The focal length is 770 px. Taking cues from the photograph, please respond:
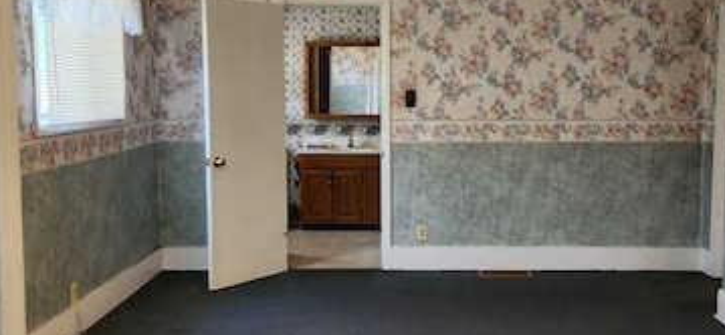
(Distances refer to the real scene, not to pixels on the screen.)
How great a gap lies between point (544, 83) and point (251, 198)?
226 centimetres

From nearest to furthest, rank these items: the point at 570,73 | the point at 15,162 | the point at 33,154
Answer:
1. the point at 15,162
2. the point at 33,154
3. the point at 570,73

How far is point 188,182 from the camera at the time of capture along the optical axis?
576 centimetres

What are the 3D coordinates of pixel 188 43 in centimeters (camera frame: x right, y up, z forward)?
(-124, 90, 563)

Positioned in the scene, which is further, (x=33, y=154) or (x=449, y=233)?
(x=449, y=233)

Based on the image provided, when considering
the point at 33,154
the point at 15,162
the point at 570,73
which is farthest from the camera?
the point at 570,73

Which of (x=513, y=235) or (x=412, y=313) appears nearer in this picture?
(x=412, y=313)

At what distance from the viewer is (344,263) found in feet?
19.7

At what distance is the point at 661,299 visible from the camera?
4880mm

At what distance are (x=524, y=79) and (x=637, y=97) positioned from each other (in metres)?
0.84

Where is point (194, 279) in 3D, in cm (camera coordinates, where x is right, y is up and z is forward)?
(-118, -79, 554)

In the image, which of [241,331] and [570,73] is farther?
[570,73]

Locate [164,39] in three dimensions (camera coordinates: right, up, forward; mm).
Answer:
(-1416, 923, 5632)

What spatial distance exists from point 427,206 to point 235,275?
1464 mm

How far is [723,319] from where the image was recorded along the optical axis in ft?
14.3

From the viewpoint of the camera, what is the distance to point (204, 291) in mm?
5214

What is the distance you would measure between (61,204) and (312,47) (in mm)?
3882

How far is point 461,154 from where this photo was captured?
5.66m

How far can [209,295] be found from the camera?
5113mm

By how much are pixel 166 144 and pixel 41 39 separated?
6.07 ft

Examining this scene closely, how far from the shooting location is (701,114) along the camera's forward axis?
5483mm

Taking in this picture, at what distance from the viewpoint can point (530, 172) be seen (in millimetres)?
5624

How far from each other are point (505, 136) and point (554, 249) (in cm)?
92
